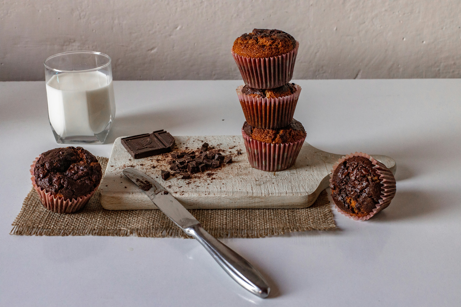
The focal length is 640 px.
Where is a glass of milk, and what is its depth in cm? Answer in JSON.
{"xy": [79, 96], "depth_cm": 76.0}
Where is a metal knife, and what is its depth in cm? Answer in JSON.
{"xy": [202, 235], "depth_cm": 59.9}
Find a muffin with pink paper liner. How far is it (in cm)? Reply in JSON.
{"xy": [65, 178], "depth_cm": 63.9}
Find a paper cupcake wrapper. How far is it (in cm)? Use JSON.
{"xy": [267, 69], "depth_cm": 64.7}
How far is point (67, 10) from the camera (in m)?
1.02
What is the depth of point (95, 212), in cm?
66.0
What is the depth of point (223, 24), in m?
1.04
